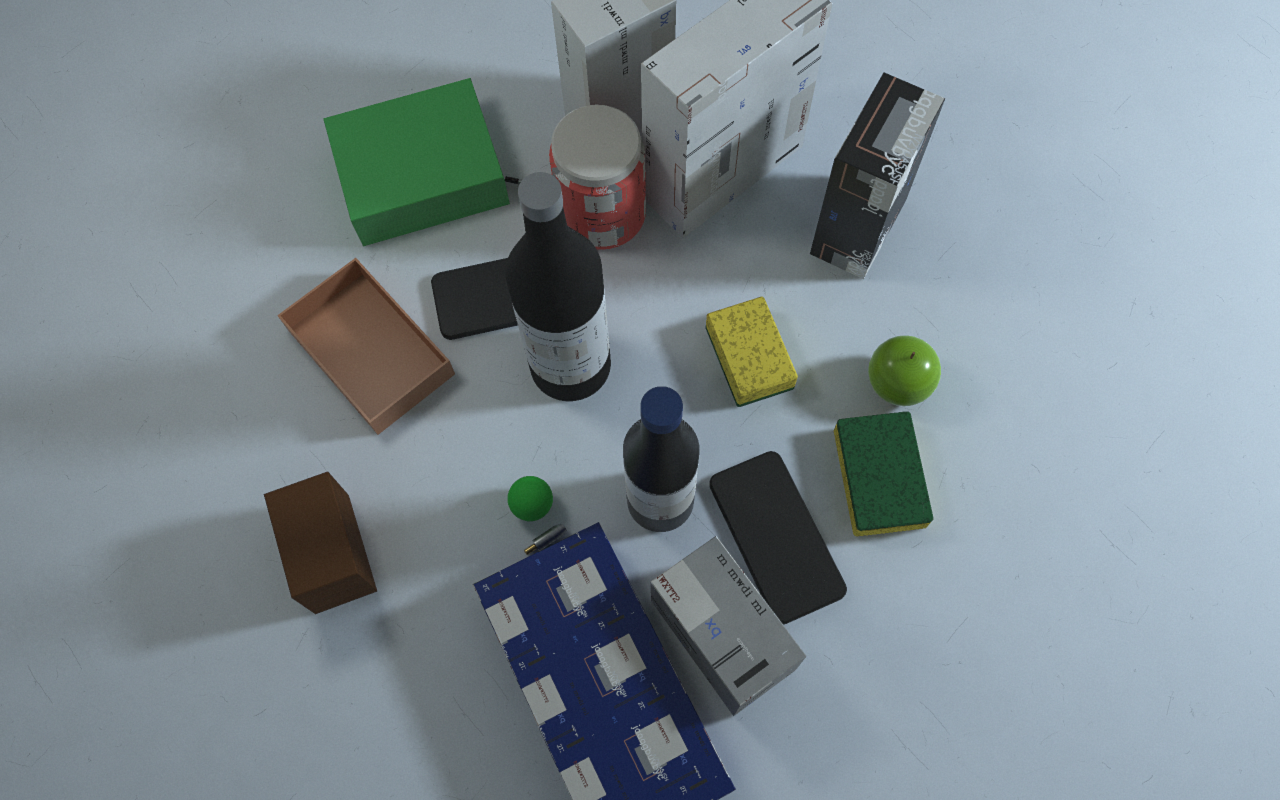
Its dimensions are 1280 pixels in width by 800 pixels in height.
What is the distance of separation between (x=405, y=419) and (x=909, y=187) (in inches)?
20.52

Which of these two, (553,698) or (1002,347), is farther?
(1002,347)

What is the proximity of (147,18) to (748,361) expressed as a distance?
754mm

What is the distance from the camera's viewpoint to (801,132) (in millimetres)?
1115

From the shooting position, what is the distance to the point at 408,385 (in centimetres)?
105.3

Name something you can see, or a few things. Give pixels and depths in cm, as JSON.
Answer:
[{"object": "box", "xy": [416, 162], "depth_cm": 108.7}]

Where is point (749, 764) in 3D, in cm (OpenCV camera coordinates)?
(9.0, 29.8, 92.9)

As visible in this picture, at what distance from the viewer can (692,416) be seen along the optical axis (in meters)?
1.041

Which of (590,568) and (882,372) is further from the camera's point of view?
(882,372)

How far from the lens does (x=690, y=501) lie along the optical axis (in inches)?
37.76

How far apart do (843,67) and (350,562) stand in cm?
70.4

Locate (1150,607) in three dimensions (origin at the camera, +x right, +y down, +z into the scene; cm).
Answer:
(43.7, 17.8, 97.1)

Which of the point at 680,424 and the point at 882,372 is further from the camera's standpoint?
the point at 882,372

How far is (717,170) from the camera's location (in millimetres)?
1044

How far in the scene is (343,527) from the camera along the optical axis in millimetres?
933

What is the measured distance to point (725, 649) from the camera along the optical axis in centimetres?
88.7

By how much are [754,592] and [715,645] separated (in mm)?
53

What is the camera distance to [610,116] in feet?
3.324
